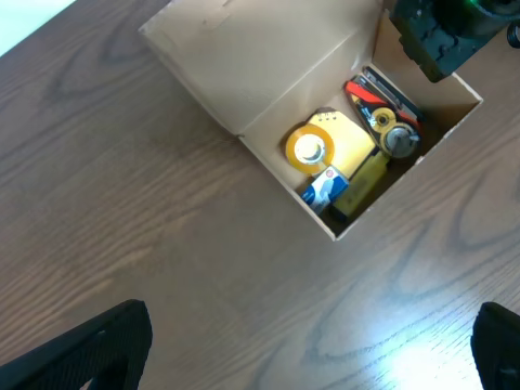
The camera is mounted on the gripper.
fingertips → the tape roll at (309, 142): 32.1 centimeters
